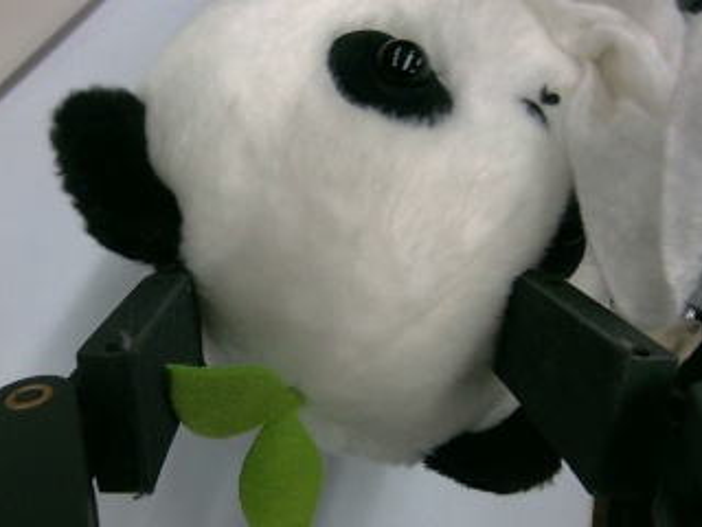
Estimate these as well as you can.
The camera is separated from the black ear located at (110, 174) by 8cm.
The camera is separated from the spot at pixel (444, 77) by 10cm.
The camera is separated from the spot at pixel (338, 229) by 8cm.
